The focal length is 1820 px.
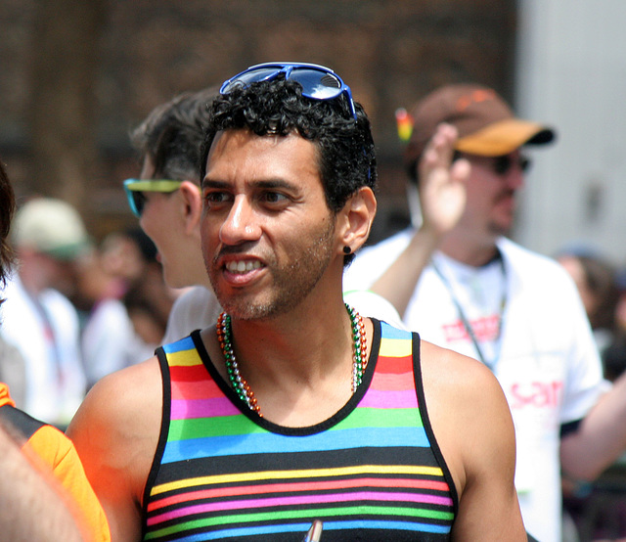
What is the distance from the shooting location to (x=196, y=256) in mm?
4926

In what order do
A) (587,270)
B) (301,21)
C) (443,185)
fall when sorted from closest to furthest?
1. (443,185)
2. (587,270)
3. (301,21)

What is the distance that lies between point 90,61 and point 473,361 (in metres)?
14.0

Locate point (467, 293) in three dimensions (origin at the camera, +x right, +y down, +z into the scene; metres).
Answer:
(0.57, 0.08, 6.79)

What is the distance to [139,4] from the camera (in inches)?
984

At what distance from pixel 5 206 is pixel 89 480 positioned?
1.88ft

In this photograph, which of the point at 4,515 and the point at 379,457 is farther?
the point at 379,457

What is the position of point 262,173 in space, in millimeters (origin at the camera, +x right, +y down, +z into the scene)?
(-103, -200, 3734)

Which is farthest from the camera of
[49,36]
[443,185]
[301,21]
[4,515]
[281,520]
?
[301,21]

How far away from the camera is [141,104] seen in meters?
25.3

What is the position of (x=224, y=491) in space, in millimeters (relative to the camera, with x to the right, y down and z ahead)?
(-174, 434, 3586)

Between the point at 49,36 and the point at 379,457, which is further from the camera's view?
the point at 49,36

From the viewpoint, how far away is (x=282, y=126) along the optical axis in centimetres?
378

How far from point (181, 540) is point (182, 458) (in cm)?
17

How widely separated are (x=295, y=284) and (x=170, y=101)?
1702mm

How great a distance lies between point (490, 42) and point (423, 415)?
21353 millimetres

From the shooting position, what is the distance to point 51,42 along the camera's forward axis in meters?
17.4

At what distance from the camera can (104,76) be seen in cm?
2517

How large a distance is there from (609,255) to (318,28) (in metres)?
5.57

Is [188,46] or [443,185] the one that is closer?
[443,185]

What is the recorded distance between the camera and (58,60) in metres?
17.4

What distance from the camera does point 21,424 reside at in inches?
128

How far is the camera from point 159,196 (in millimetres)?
5113
